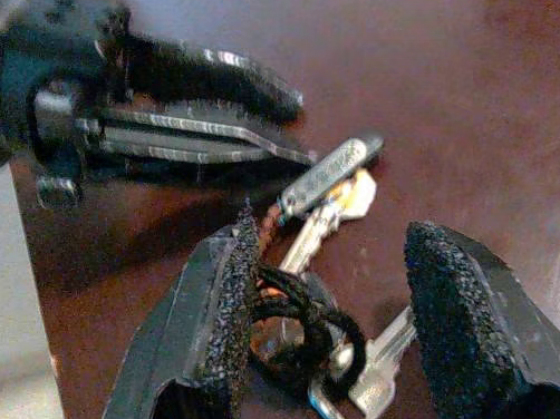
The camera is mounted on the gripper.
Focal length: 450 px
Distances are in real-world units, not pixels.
Can you measure pixel (x=215, y=91) to pixel (x=52, y=12)? Don't use digits. Six centimetres
Estimate the real-world distance between pixel (x=109, y=322) and pixel (x=154, y=97). Don't use digits. Nine centimetres
Given pixel (x=52, y=12) and pixel (x=154, y=97), return the one closer to the camera. Pixel (x=52, y=12)
How far do you reckon pixel (x=105, y=315) is from pixel (x=21, y=205)? Don't use digits. Nine centimetres
does pixel (x=212, y=109) exceed 7.1 centimetres in distance from the camera
Yes or no? Yes
What's the camera depth reading for pixel (x=105, y=315)? Don't use digits. Seventeen centimetres
How much greater is the camera distance to pixel (x=21, y=205) than to pixel (x=109, y=322)? Don't use digits. Five centimetres
Depth of pixel (x=215, y=91) from the viewer? Don't use digits. Eighteen centimetres
